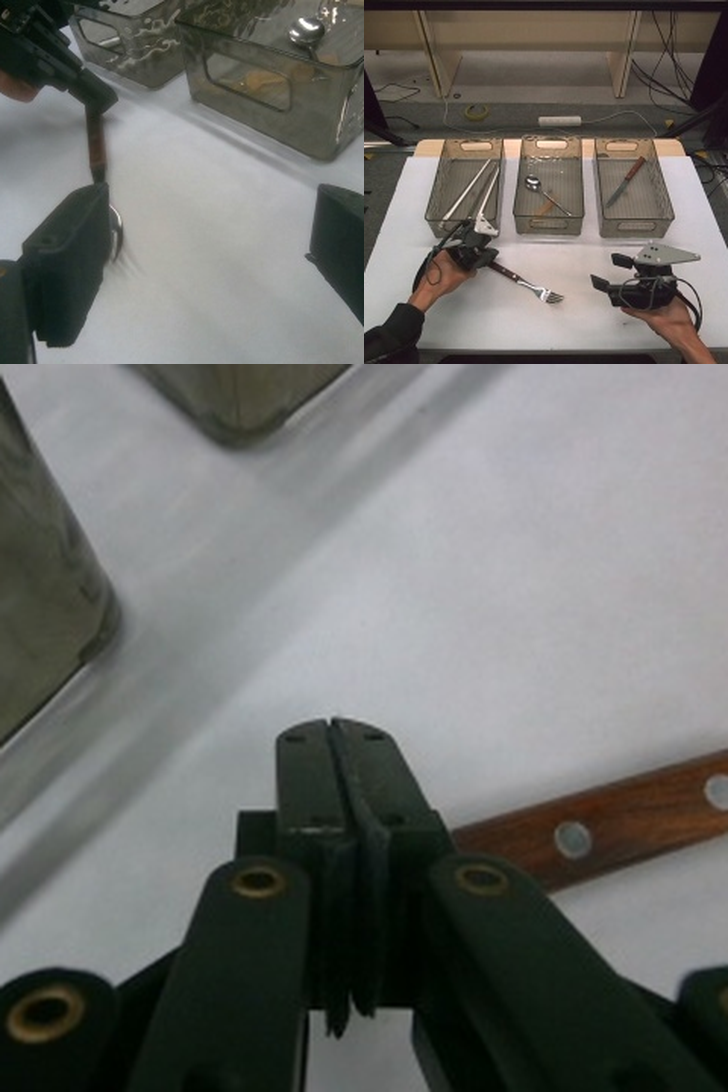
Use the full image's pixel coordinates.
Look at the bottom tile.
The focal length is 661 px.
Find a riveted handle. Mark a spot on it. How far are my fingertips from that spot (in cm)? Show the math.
Where the fingertips would meet: pixel (331, 772), depth ≈ 11.4 cm
Riveted handle: pixel (638, 817), depth ≈ 10.8 cm
Forward = object depth - fingertip depth = 10.8 - 11.4 = -0.6 cm
Right of the fingertips ≈ 5.0 cm
Down from the fingertips ≈ 0.7 cm
Distance = sqrt(forward^2 + right^2 + down^2) = sqrt((-0.6)^2 + 5.0^2 + 0.7^2) = 5.1 cm
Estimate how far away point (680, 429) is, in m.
0.139
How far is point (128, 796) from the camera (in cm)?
12.2
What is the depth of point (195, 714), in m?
0.126
